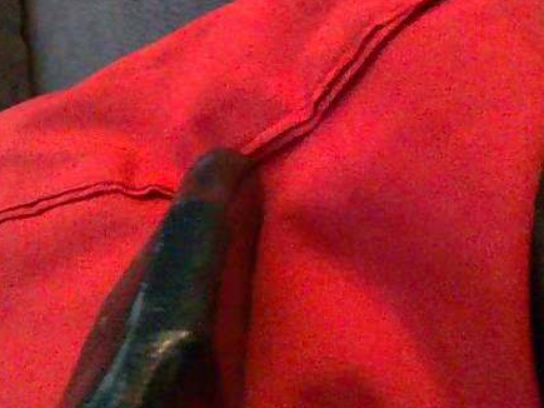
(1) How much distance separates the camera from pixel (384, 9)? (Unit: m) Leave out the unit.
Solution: 0.088
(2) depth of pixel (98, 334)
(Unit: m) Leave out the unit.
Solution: 0.063
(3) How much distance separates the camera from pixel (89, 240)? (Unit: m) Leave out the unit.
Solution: 0.103
